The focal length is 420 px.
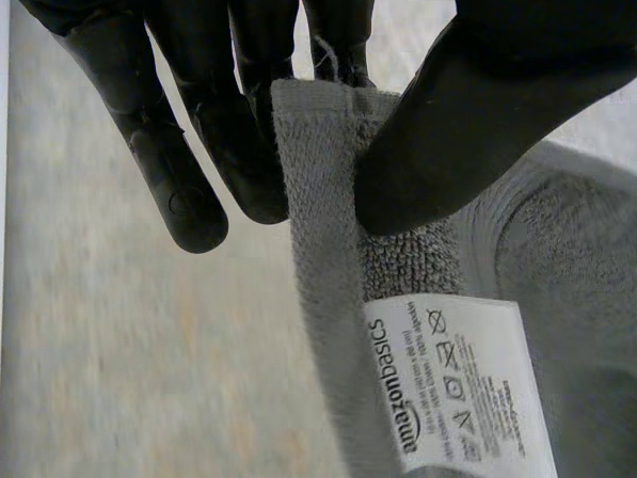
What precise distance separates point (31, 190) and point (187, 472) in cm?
44.6

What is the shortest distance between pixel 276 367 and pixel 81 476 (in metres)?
0.247

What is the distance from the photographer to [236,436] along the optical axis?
19.56 inches

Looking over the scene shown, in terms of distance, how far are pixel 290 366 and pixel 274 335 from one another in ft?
0.148

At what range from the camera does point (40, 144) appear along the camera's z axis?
63.3 cm

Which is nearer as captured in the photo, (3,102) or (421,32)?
(3,102)

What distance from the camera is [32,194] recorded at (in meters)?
0.600

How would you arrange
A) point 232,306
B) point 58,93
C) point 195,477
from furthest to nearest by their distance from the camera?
point 58,93
point 232,306
point 195,477

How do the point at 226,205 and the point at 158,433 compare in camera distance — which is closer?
the point at 158,433

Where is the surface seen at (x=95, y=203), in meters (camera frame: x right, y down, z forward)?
(-0.320, -0.051, 0.603)

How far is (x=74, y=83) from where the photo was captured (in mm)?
682

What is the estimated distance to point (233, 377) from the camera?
524 mm

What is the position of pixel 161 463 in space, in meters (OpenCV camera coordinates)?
(-0.181, 0.260, 0.479)

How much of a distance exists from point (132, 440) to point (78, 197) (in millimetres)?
343

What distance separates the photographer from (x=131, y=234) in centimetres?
58.9

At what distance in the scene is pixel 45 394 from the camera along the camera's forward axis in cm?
49.9

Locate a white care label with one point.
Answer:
(456,383)

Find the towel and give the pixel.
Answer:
(577,261)

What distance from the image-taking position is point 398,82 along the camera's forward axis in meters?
0.734
